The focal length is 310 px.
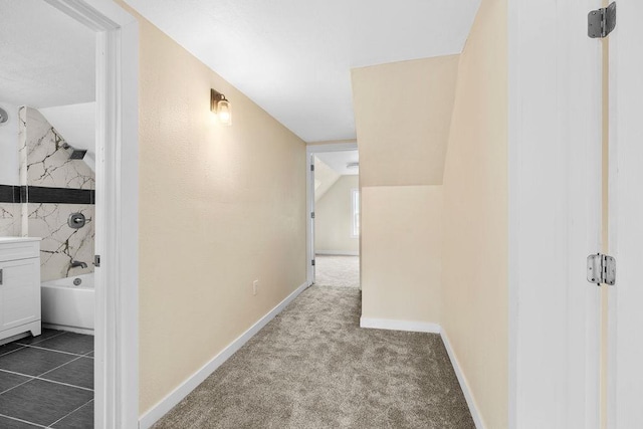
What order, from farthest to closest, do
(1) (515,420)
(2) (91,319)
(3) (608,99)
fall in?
(2) (91,319), (1) (515,420), (3) (608,99)

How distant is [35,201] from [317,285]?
3.32m

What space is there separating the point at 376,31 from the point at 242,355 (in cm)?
232

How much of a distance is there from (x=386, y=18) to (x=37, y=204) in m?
3.56

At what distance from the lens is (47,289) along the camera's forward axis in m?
2.89

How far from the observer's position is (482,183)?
4.82ft

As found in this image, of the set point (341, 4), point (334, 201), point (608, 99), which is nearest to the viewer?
point (608, 99)

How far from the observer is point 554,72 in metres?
0.98

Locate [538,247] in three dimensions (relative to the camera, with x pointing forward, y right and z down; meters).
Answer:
(1.01, 0.70, 0.11)

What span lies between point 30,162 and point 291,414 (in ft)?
11.0

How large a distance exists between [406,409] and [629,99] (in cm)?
164

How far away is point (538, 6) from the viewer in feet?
3.25

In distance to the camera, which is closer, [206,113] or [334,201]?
[206,113]

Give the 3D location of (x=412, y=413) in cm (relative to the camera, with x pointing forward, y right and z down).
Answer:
(165, 48, 105)

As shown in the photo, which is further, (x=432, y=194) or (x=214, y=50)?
(x=432, y=194)

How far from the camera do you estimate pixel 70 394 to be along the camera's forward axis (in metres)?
1.86

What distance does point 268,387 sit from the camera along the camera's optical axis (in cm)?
189

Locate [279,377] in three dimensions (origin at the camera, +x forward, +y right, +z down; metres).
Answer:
(2.01, -0.27, 1.05)

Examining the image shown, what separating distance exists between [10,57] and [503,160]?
293cm

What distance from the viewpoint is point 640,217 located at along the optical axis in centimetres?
76

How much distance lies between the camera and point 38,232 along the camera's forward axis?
10.1 ft

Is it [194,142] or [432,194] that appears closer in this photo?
[194,142]

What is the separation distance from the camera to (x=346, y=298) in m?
3.87
